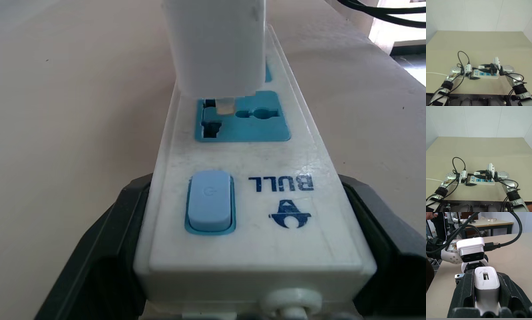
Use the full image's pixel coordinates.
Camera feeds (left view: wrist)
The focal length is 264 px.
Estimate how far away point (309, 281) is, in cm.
5.9
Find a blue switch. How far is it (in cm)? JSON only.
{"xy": [211, 202], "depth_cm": 6.6}
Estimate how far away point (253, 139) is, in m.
0.087
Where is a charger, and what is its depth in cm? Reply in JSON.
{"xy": [216, 46], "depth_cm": 6.5}
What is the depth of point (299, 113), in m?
0.098
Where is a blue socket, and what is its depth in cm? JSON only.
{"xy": [243, 120], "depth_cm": 9.4}
